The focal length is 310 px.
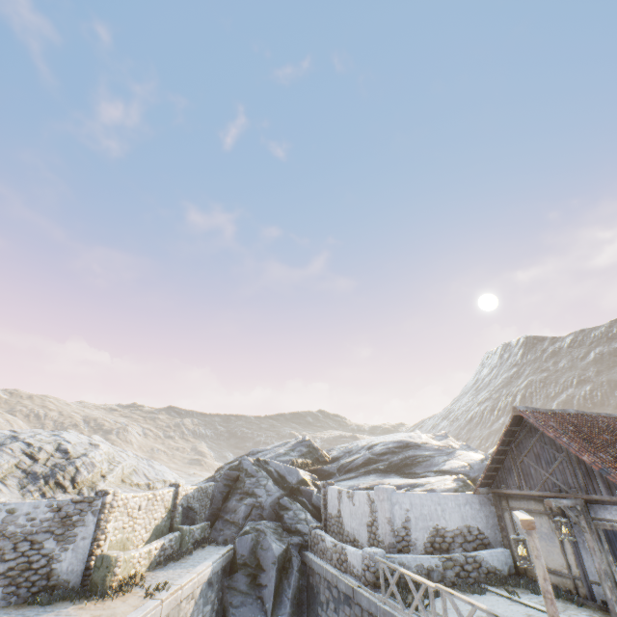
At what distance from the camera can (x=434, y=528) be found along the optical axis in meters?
12.7

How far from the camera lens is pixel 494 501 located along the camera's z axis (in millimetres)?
13289

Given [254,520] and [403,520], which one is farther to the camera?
[254,520]

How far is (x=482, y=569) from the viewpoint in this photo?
11.9 m

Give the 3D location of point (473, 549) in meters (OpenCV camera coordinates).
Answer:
(6.73, 9.83, 12.55)

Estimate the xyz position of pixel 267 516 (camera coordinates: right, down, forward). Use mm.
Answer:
(-2403, 12185, 18094)

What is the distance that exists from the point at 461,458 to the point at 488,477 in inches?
569

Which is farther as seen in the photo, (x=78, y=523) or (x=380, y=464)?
(x=380, y=464)

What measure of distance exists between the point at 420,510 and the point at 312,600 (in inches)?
278

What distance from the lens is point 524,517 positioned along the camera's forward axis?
256 inches

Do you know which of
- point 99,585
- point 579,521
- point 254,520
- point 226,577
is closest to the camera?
point 579,521

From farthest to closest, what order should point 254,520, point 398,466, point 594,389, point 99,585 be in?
point 594,389 → point 398,466 → point 254,520 → point 99,585

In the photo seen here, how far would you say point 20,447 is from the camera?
18719 millimetres

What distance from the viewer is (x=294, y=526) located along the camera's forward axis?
57.3 feet

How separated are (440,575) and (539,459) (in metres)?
5.71

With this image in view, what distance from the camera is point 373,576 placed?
36.3ft

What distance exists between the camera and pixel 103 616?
30.6 ft

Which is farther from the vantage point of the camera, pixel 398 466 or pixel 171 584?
pixel 398 466

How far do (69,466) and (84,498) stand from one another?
871 centimetres

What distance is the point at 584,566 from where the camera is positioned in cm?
1006

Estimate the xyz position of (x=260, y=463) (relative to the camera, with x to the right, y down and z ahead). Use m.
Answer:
(-3.44, 11.14, 22.22)

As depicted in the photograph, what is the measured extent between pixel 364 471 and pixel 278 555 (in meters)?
11.6

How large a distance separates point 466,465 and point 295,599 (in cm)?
1592
